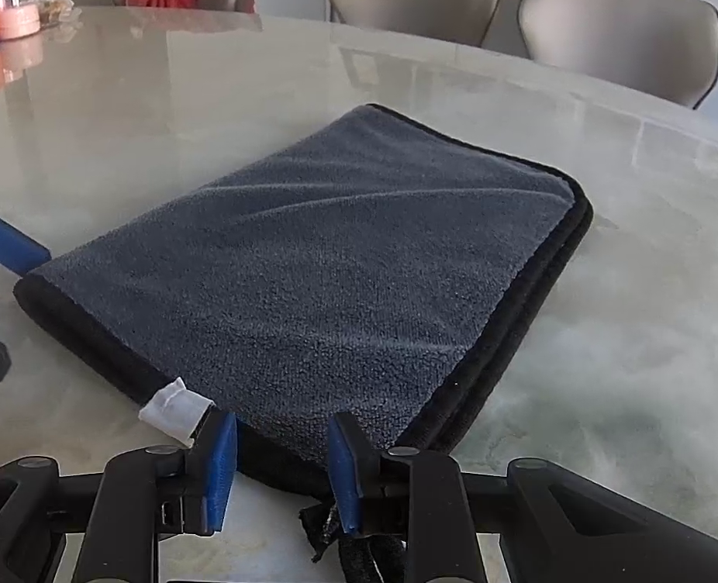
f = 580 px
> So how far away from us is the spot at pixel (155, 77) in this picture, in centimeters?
Estimated at 56.6 centimeters.
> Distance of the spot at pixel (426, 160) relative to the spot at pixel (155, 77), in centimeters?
That's roughly 36.3 centimeters.
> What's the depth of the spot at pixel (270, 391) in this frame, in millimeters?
Approximately 200 millimeters.
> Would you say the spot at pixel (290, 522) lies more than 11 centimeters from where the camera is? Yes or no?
yes
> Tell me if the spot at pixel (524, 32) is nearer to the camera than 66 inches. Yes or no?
yes
